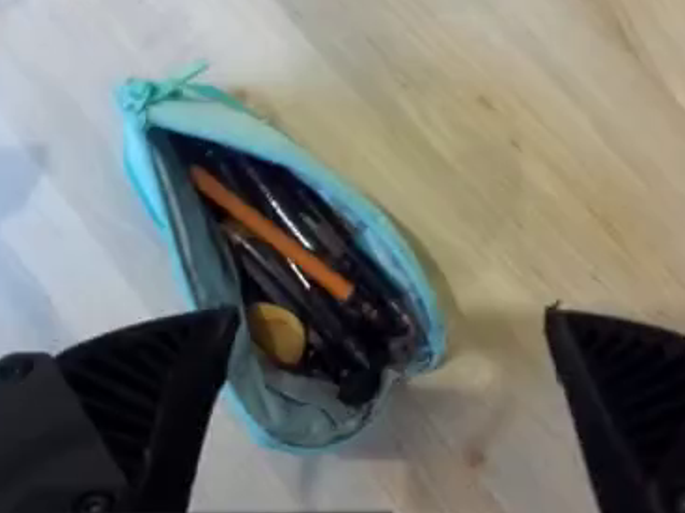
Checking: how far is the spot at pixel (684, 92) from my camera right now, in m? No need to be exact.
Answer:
Approximately 0.38 m.
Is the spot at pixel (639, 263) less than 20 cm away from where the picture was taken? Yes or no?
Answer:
No.
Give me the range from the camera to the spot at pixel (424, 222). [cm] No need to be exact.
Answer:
Approximately 40 cm.
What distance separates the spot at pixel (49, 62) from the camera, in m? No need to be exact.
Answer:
Approximately 0.46 m.
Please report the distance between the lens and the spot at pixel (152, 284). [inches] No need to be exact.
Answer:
Approximately 17 in.
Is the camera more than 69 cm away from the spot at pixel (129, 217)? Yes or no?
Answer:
No.
